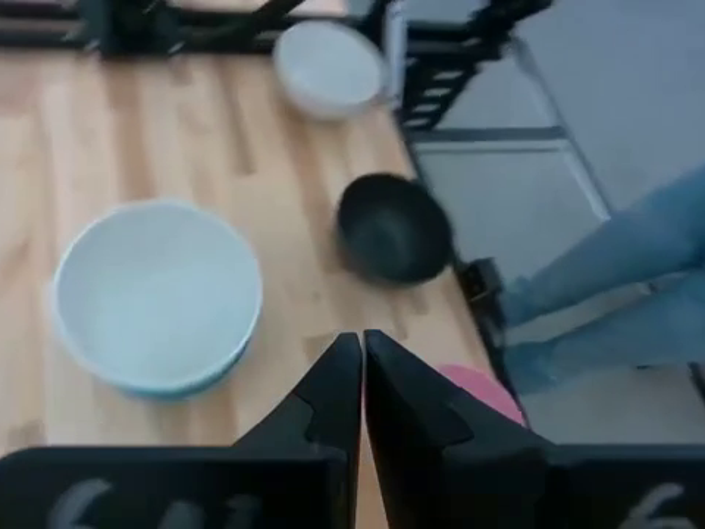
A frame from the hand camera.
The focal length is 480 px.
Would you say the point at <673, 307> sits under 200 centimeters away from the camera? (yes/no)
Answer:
Yes
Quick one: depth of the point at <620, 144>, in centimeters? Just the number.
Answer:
246.4
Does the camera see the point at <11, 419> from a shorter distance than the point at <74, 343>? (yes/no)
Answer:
No
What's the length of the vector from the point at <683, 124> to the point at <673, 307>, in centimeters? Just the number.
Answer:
213.9
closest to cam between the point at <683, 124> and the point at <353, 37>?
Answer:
point at <353, 37>
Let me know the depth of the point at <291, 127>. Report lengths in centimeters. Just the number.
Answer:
67.8
